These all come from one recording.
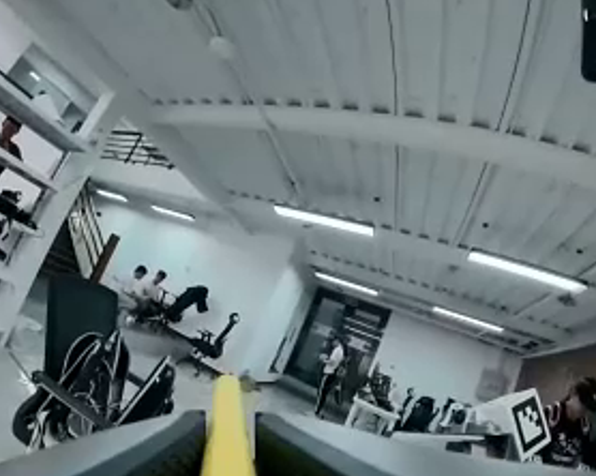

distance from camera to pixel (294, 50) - 2.17 m
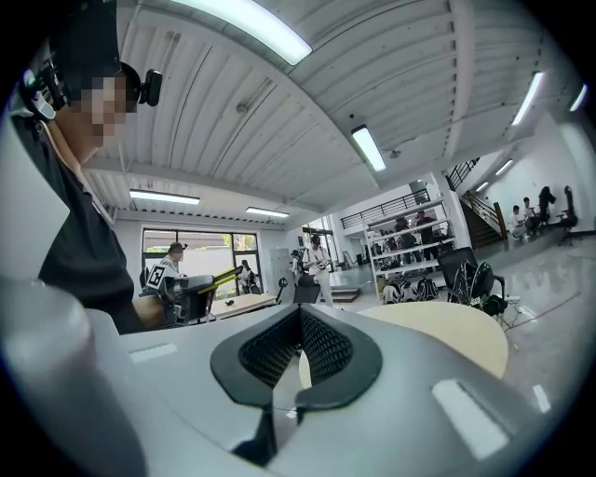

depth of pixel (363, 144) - 1.53 m
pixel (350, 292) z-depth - 3.70 m
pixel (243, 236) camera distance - 4.81 m
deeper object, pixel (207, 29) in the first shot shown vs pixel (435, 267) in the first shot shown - pixel (435, 267) in the first shot shown
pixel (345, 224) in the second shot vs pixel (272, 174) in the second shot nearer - pixel (272, 174) in the second shot
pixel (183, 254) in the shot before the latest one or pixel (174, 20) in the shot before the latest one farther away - pixel (183, 254) in the shot before the latest one
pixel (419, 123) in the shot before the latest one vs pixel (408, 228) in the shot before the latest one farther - pixel (408, 228) in the shot before the latest one
